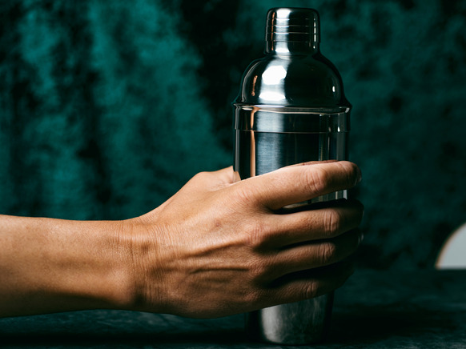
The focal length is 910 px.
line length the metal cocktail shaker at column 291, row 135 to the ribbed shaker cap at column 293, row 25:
8 cm.
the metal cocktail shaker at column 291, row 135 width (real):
7 cm.
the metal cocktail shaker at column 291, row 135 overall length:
22 cm.
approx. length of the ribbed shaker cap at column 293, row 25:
4 cm.
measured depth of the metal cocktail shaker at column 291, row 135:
59 cm.
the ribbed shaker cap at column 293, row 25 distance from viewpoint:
61 cm.
